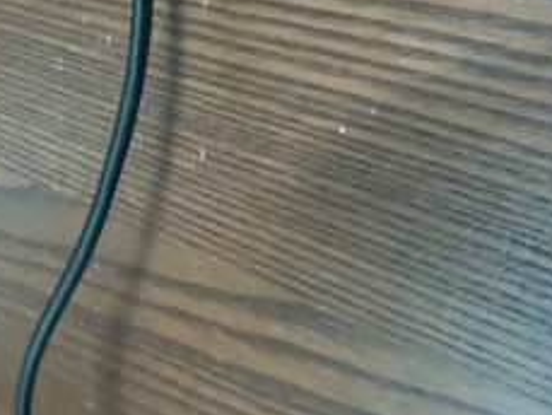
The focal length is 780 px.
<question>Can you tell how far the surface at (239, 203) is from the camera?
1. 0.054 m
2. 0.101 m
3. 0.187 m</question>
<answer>3</answer>
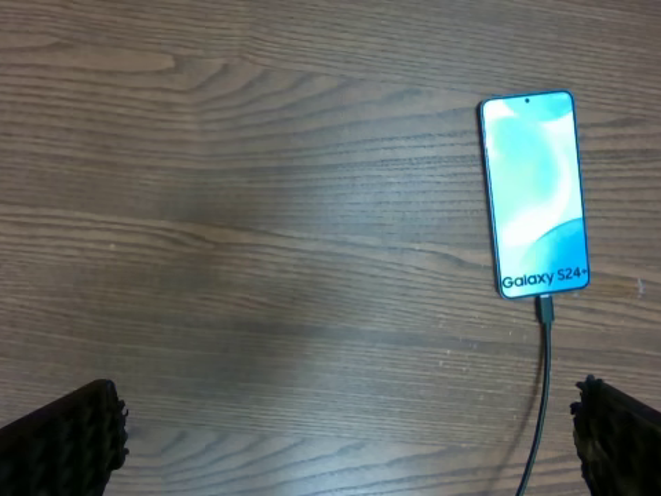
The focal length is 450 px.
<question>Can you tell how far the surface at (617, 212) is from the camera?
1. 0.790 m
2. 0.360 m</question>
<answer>2</answer>
